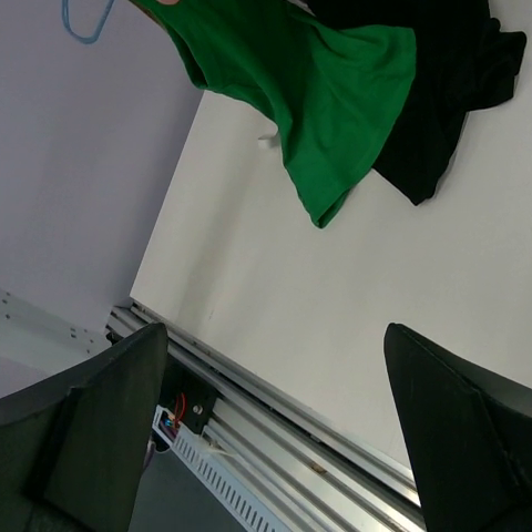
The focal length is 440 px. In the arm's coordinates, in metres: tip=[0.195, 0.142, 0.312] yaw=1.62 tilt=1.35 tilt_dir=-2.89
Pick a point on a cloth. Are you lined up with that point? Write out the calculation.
Cloth: at (469, 61)
Going straight down, the gripper lands at: (529, 398)
Gap right in the image ≈ 0.026 m, ignoring height (the point only appears left of the landing spot because of the viewpoint)
Gap up in the image ≈ 0.323 m
Image right, in the arm's axes = (cos(yaw), sin(yaw)) = (cos(1.62), sin(1.62)) = (-0.049, 0.999)
Image up, in the arm's axes = (-sin(yaw), cos(yaw)) = (-0.999, -0.049)
Move = gap right × image right + gap up × image up = 0.026 × (-0.049, 0.999) + 0.323 × (-0.999, -0.049) = (-0.324, 0.010) m
Goal = tip + move = (0.195, 0.142) + (-0.324, 0.010) = (-0.129, 0.152) m
Distance to move = √((-0.324)² + 0.010²) = 0.324 m
Lined up (within 0.02 m)? 0.324 ≥ 0.02, so no
